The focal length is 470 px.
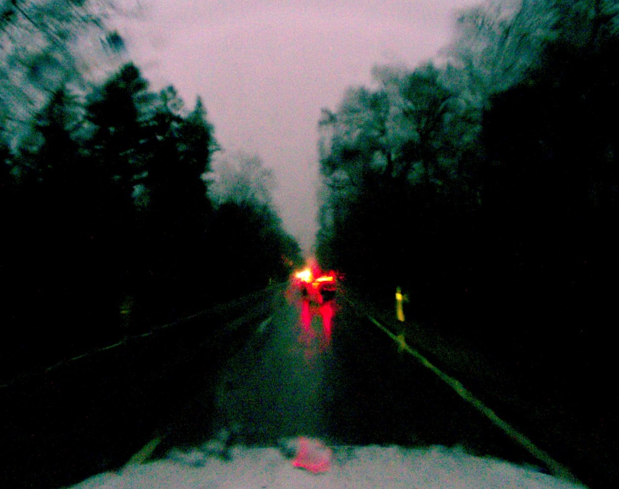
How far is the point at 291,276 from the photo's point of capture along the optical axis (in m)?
27.5

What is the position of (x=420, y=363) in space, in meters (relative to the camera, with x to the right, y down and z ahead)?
(1.92, 2.01, 7.96)

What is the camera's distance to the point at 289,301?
27.6 m

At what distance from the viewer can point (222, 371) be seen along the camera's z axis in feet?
23.7

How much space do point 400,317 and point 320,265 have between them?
45.0 feet

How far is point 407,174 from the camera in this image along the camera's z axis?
38.7 metres

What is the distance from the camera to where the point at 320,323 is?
89.9 feet

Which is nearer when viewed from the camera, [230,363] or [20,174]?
[230,363]

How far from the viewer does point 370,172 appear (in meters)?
41.2

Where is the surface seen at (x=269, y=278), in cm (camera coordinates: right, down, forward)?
(-522, 458, 6353)

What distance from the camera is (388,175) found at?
1557 inches

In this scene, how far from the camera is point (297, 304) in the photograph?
90.3ft

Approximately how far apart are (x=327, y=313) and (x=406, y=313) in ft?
44.1

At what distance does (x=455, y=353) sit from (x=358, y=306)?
38.3 feet

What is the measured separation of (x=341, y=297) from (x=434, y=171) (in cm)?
1176

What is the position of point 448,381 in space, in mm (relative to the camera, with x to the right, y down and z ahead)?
(1965, 1898, 6518)

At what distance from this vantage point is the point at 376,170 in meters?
41.2

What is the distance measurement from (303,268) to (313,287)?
121 centimetres

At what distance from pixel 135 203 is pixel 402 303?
25.8 metres
